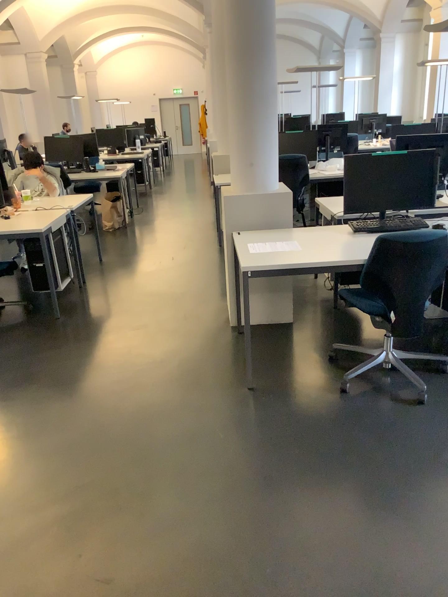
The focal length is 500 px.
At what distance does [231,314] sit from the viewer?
368cm

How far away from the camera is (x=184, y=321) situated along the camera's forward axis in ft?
12.4

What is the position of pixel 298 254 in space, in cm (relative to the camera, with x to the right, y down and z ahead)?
(42, -21, 273)

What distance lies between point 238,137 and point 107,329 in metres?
1.68

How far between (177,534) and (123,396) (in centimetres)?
107

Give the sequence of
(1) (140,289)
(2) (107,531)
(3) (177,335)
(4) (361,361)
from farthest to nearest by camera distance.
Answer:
(1) (140,289), (3) (177,335), (4) (361,361), (2) (107,531)

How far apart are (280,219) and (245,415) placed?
1.46 m

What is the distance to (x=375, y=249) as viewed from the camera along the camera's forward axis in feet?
8.30

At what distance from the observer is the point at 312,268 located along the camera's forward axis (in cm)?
256

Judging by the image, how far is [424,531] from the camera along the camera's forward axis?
182 centimetres

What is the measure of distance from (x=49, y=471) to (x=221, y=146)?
2286mm

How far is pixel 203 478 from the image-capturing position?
214cm

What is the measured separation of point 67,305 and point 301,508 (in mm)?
2887

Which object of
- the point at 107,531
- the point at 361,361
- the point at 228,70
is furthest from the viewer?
the point at 228,70

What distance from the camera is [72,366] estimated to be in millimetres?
3191

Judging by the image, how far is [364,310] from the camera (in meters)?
2.72

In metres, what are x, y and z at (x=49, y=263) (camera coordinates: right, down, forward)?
(-1.40, -0.23, 4.01)

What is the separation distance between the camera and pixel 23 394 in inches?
114

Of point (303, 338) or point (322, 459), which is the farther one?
point (303, 338)

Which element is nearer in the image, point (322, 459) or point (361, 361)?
point (322, 459)

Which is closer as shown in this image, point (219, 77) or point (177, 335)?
point (219, 77)

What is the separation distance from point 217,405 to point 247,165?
1651 mm

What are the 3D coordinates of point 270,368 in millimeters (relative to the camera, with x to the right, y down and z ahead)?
(290, 466, 3031)
